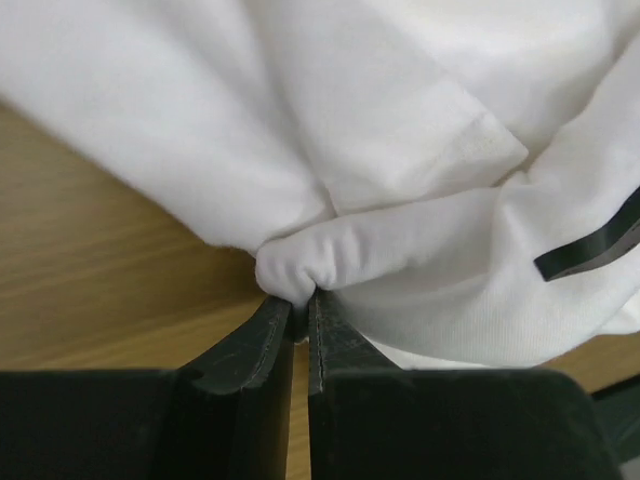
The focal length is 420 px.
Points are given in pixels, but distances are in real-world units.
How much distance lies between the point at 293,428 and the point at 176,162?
0.15 metres

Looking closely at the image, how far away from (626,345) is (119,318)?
29.3 cm

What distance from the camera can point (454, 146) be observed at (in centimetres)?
11.9

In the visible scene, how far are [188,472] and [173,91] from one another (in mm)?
86

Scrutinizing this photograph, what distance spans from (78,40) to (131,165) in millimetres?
30

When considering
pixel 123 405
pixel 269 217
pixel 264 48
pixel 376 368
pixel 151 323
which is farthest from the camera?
pixel 151 323

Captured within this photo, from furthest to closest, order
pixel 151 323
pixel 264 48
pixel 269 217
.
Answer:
pixel 151 323
pixel 269 217
pixel 264 48

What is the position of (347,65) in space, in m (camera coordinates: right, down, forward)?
(0.007, -0.042, 0.102)

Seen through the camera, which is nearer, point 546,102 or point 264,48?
point 264,48

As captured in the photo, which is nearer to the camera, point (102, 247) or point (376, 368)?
point (376, 368)

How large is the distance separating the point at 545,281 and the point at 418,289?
40 millimetres

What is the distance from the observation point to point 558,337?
13.4 cm

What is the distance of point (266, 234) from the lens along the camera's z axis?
0.411ft

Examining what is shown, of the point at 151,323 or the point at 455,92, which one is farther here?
the point at 151,323

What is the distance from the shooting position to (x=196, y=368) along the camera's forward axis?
0.08m

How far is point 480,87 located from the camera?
0.12m

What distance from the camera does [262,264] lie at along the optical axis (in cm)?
12.5

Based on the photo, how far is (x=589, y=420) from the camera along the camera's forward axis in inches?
1.24

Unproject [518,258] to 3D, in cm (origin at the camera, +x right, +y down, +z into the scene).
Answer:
(6.1, 0.6, 12.9)

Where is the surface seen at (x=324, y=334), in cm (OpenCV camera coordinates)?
(0.1, 2.1, 9.5)

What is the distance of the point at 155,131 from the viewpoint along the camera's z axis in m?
0.10

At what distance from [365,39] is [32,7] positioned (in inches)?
2.79

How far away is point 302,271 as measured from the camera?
123 mm
